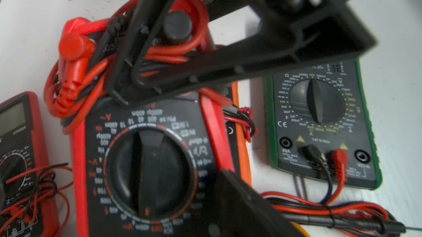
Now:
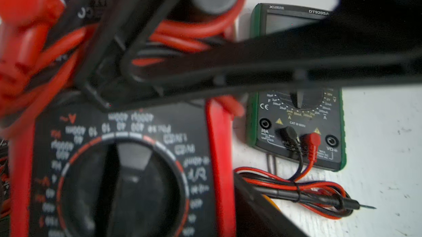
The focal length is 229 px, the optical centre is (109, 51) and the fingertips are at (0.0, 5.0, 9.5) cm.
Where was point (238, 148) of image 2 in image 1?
[262, 170]
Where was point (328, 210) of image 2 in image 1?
[370, 236]
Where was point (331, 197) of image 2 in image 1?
[371, 220]
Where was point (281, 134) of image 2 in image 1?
[304, 153]
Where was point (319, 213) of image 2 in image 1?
out of view
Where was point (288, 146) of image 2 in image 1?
[313, 165]
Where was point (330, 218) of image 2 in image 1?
out of view
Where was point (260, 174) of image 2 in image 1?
[287, 198]
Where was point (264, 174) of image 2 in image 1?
[291, 198]
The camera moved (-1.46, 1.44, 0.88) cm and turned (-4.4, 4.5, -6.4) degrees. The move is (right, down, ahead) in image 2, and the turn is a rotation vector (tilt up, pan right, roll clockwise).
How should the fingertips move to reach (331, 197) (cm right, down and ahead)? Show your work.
Same point in image 1: (371, 220)
Lens distortion: small
Corrected for the turn = (371, 220) rotated by (4.4, -4.5, 6.4) degrees = (305, 206)
Parallax in x = 305 − 331 = -26 px
Pixels from centre = 305 − 109 = 196 px
Depth = (focal length × move right − pixels from centre × move ahead) ÷ parallax = (229 × (-1.46) − 196 × 0.88) ÷ (-26) = (-334.34 − 172.48) ÷ (-26) = -506.82 ÷ (-26) = 19.5 cm
Right of the camera ≈ 19.0 cm
Down from the camera ≈ 11.7 cm
From the fingertips = (right, down, depth) − fingertips = (19.0, 11.7, 19.5) − (0.0, 5.0, 9.5) = (19.0, 6.7, 10.0) cm
Between the fingers? no
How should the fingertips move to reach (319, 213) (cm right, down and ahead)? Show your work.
Same point in image 1: out of view, so can't triangulate
Depth ≈ 20.5 cm
Right of the camera ≈ 18.9 cm
Down from the camera ≈ 13.7 cm
From the fingertips = (right, down, depth) − fingertips = (18.9, 13.7, 20.5) − (0.0, 5.0, 9.5) = (18.9, 8.7, 11.0) cm
Between the fingers? no
